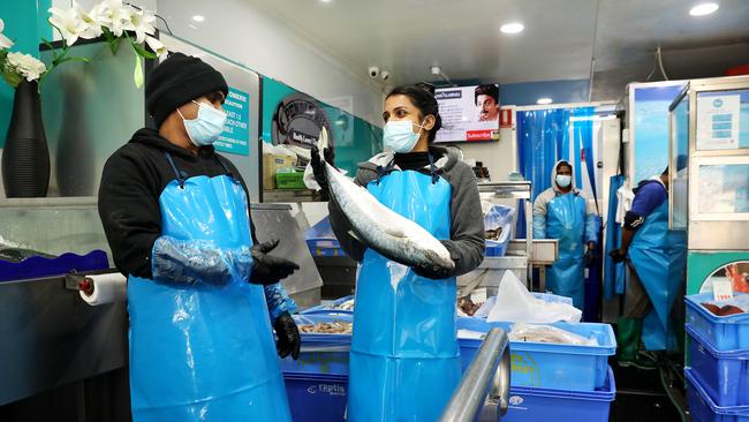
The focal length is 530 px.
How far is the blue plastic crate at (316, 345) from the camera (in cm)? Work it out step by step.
Endpoints: (280, 360), (349, 360)
Physical size: about 24.9 cm
Apparent size = 349 - 280 = 69 px
Distance from the camera = focal length * physical size / apparent size = 530 * 24.9 / 69 = 191.3 cm
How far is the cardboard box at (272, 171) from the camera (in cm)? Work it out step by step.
Endpoints: (269, 153), (269, 190)
Physical size: about 24.4 cm
Apparent size = 190 - 153 = 37 px
Distance from the camera = focal length * physical size / apparent size = 530 * 24.4 / 37 = 349.5 cm
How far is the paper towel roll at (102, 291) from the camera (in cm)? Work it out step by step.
Endpoints: (78, 291), (126, 286)
Physical size: about 13.5 cm
Apparent size = sqrt((126 - 78)^2 + (291 - 286)^2) = 48 px
Distance from the camera = focal length * physical size / apparent size = 530 * 13.5 / 48 = 149.1 cm
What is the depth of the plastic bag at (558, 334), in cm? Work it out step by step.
Endpoints: (508, 333), (596, 340)
Physical size: about 30.9 cm
Apparent size = sqrt((596 - 508)^2 + (340 - 333)^2) = 88 px
Distance from the camera = focal length * physical size / apparent size = 530 * 30.9 / 88 = 186.1 cm
